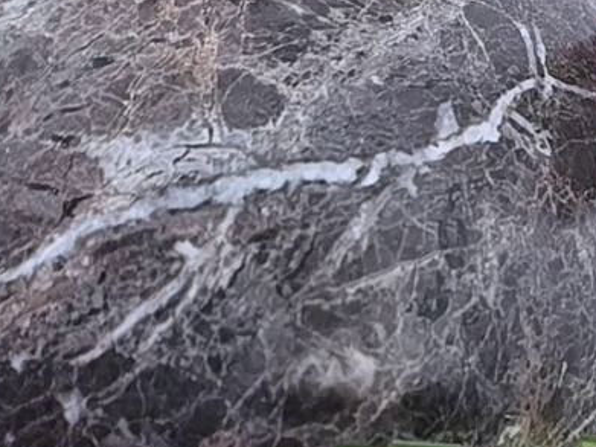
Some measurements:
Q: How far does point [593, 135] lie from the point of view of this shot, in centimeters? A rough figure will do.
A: Point [593, 135] sits about 18 cm away.
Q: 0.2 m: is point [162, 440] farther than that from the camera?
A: no
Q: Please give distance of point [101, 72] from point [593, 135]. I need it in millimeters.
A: 171 mm
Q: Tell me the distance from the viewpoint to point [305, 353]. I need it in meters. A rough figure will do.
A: Around 0.11 m.
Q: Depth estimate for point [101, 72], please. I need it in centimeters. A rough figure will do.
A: Somewhere near 11 cm.
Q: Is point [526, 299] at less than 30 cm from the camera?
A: yes
